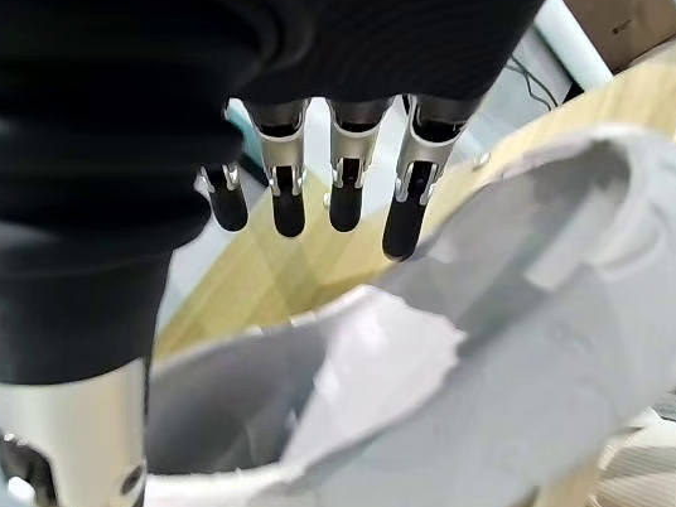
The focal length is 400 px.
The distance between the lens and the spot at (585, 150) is 4.8 in.
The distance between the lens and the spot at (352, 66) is 2.8 in.
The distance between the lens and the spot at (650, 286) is 4.2 in.
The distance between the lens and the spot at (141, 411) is 2.7 in.
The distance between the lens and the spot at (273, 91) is 3.0 in.
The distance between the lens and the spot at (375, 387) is 5.4 in.
